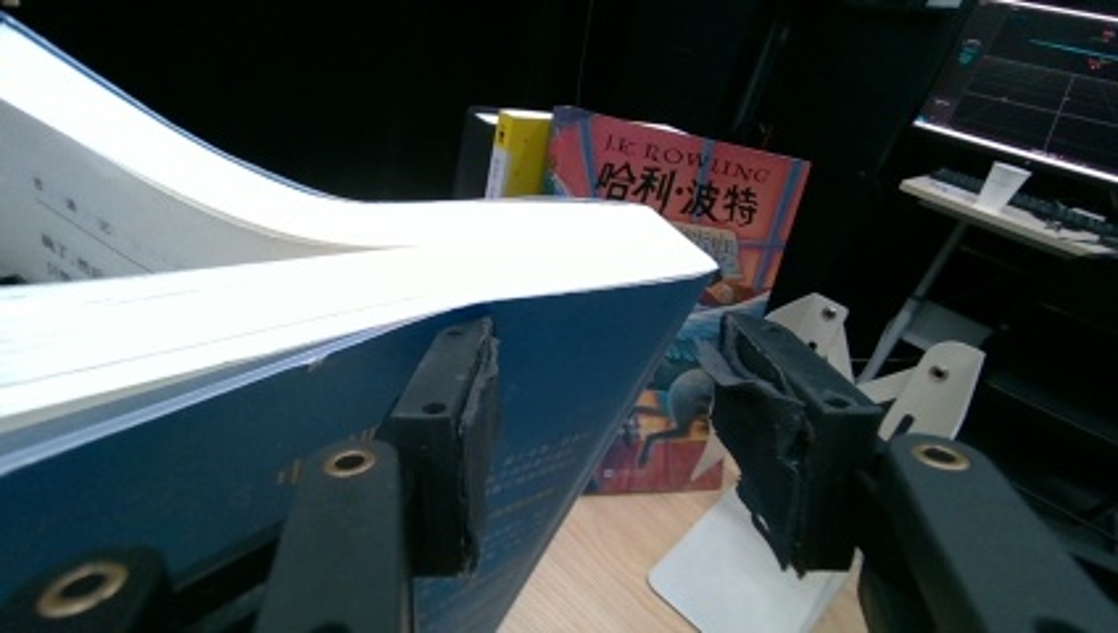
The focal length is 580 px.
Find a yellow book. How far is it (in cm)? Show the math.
Location: (523, 133)
Edge pixels: (493, 151), (543, 157)
Span in the image = √((543 − 493)² + (157 − 151)²) = 50 px
Physical span ≈ 3.0 cm
Depth = focal length × physical span / span in the image = 580 × 3.0 / 50 = 34.8 cm
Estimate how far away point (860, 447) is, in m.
0.074
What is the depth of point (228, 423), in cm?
7.7
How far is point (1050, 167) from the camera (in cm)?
149.9
